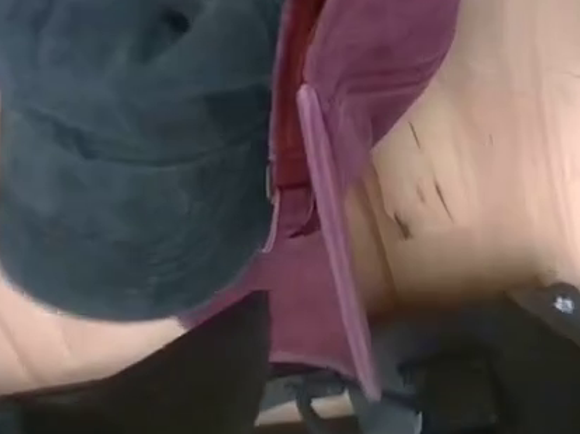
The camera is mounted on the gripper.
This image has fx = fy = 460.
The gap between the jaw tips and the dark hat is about 10.7 cm.
